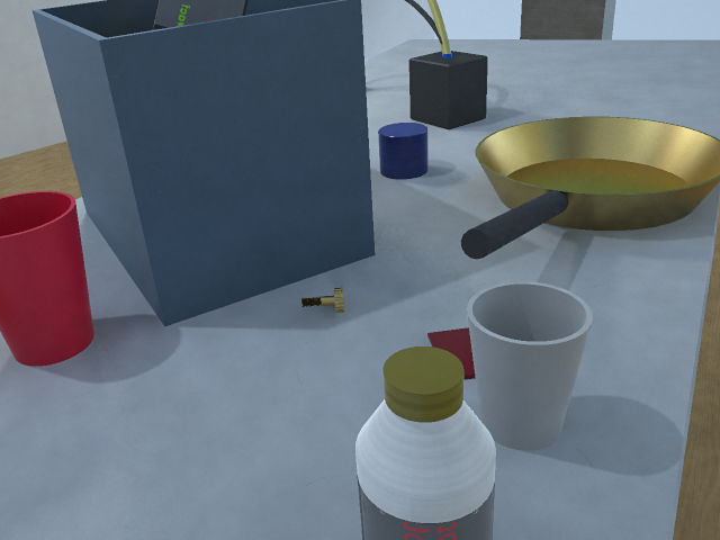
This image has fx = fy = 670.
Relative to the camera, the pan at pixel 595,170 sits at a depth of 75.8 cm.
From the point at 626,161 to the bolt at pixel 326,300 it is 43.3 cm.
Between the cylinder at pixel 403,150 and the cup at pixel 527,370, the distance is 45.4 cm.
